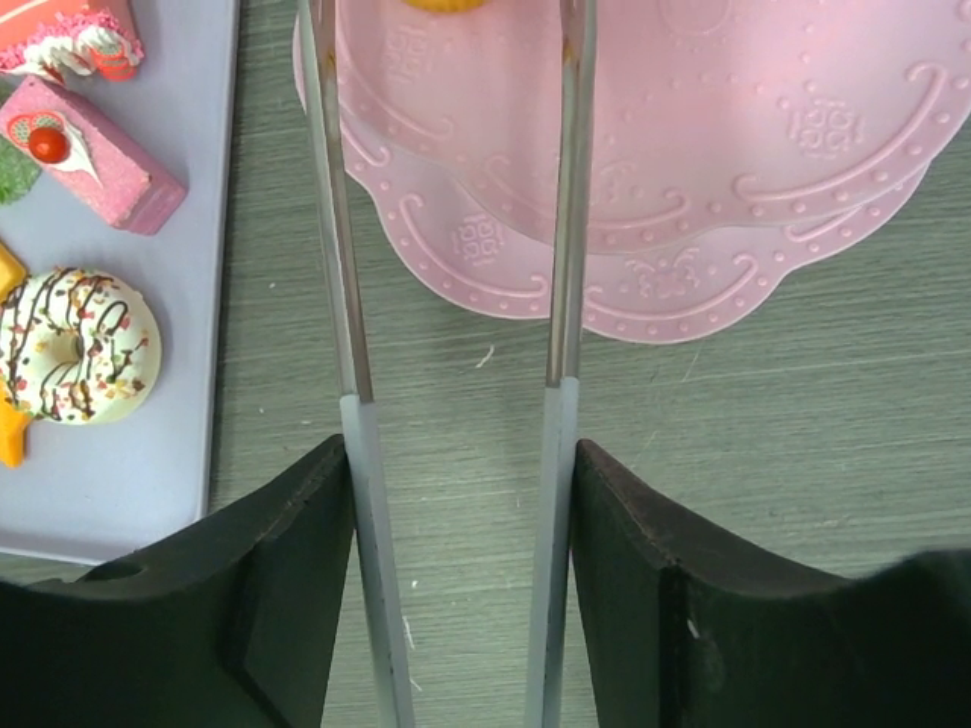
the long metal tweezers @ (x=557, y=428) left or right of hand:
Right.
